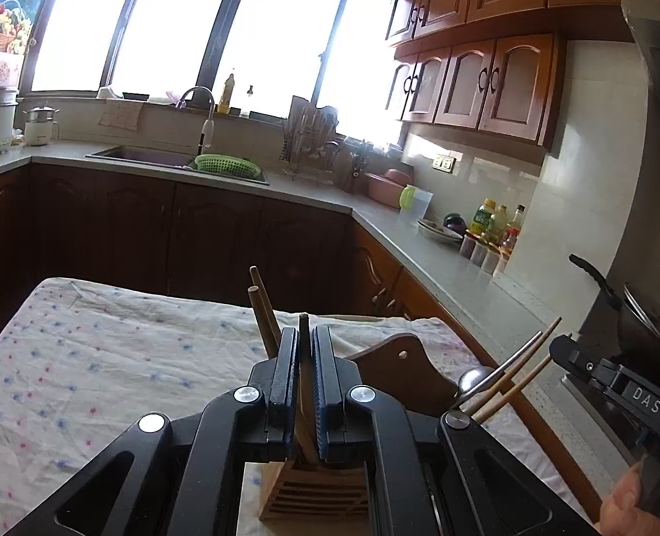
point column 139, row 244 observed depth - 41.8 inches.
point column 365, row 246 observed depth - 43.4 inches.
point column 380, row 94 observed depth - 66.5 inches.
